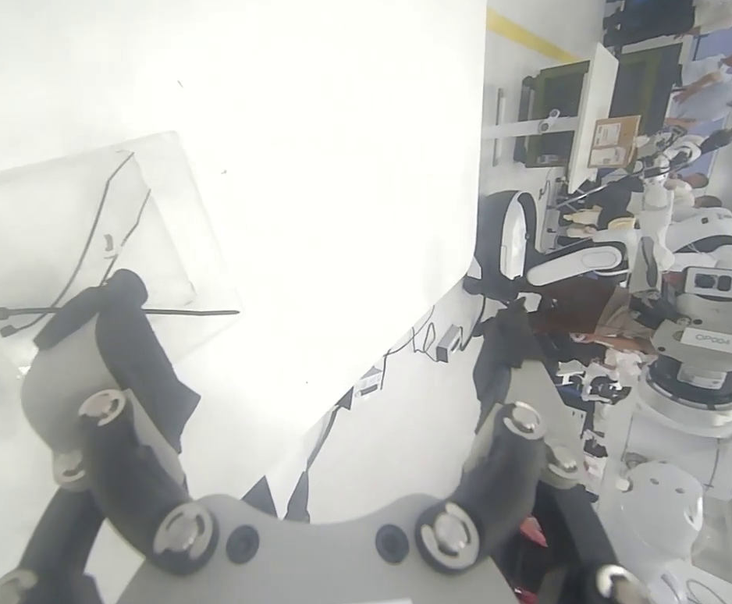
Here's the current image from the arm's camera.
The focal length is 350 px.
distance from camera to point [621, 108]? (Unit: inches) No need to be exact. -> 94 inches or so.
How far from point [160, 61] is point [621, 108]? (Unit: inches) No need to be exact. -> Somewhere around 119 inches.
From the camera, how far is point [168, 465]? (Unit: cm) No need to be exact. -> The depth is 7 centimetres.
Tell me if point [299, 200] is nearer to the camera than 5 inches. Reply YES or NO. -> NO
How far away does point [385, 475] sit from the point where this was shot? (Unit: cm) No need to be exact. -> Close to 211 centimetres.
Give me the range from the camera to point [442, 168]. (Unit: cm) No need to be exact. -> Approximately 44 centimetres.
